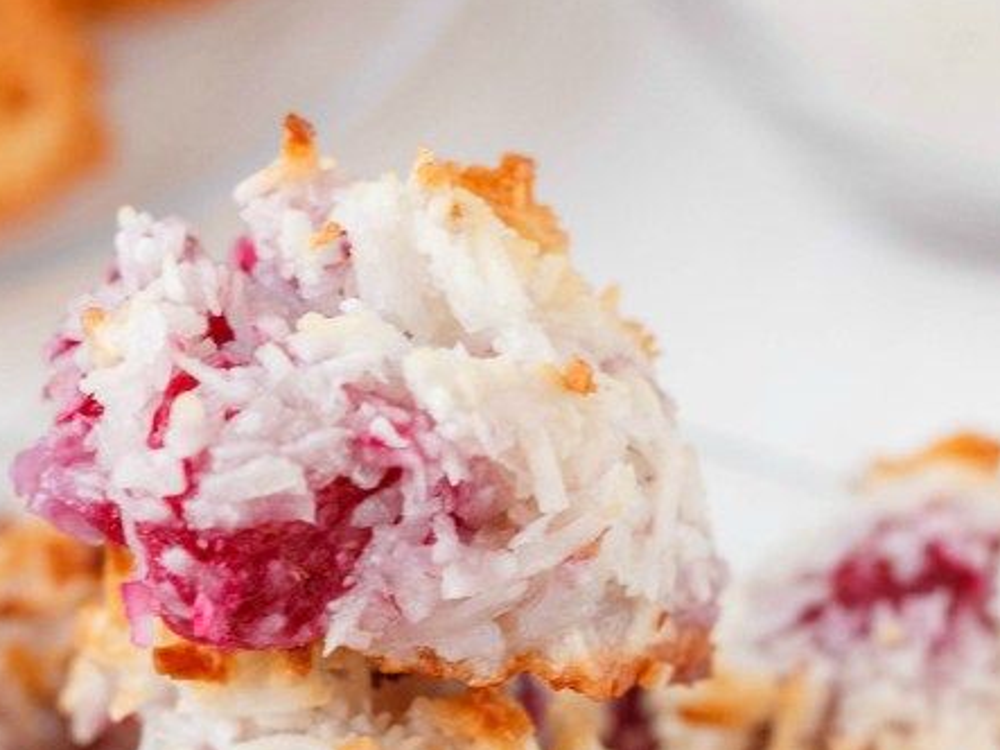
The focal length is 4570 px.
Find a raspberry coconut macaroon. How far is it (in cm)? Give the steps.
Location: (382, 439)
Endpoints: (64, 328), (714, 556)
Size in the image = sqrt((714 - 64)^2 + (556 - 328)^2) = 689 px
True size ≈ 4.5 cm
Depth = focal length * true size / size in the image = 4570 * 4.5 / 689 = 29.8 cm
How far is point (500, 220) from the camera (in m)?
0.307
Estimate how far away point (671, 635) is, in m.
0.311
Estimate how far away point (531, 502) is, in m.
0.297
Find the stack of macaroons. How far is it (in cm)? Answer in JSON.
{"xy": [357, 629], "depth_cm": 29.9}
